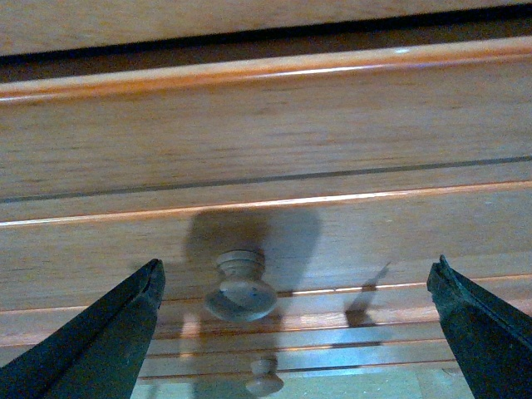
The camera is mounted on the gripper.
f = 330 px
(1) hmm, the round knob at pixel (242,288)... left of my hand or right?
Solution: Left.
